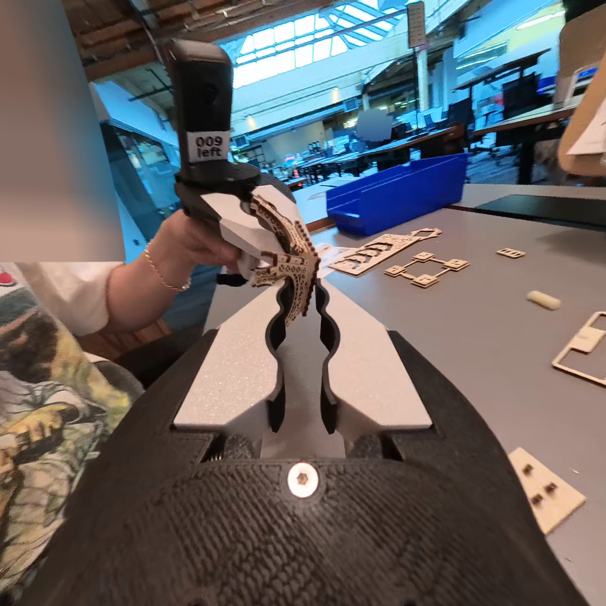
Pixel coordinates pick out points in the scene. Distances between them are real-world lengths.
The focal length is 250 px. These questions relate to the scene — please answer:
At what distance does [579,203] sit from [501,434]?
49.7cm

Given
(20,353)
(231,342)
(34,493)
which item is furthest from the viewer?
(20,353)

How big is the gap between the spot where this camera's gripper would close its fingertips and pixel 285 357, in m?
0.171

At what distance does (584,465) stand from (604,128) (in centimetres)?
35.5

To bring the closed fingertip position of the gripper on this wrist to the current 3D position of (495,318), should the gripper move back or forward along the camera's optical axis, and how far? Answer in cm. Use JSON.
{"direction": "forward", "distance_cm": 11.0}

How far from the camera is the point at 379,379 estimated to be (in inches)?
2.94

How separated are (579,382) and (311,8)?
6012mm

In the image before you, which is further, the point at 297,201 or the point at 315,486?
the point at 297,201

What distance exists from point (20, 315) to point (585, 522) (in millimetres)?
432

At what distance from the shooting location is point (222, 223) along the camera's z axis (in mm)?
181

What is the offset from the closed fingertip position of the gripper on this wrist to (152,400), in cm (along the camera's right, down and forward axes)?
(-4.1, 4.1, -8.4)

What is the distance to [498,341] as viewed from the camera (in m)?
0.237

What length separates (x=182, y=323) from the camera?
2283 mm

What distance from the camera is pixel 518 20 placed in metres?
4.476

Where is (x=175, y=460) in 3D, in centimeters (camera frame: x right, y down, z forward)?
(-2.8, 3.5, 5.6)

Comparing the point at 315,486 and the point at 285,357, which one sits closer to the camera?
the point at 315,486

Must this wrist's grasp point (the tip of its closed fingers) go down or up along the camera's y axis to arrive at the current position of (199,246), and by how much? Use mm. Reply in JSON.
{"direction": "up", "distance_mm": 41}

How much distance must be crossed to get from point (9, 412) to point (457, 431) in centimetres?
30.8

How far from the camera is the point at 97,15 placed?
350.2 cm

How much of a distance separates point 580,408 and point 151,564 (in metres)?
0.251

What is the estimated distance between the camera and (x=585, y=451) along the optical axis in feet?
0.496

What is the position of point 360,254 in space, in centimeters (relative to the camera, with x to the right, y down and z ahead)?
(11.6, -9.7, 51.1)

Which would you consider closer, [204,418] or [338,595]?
[338,595]

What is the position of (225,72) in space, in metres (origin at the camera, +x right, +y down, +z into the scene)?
(-0.058, -0.173, 0.191)

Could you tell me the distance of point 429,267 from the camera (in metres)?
0.393

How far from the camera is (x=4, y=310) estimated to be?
225mm

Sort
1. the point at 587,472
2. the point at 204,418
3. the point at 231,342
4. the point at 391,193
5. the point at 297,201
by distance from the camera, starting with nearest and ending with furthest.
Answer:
the point at 204,418
the point at 231,342
the point at 587,472
the point at 391,193
the point at 297,201
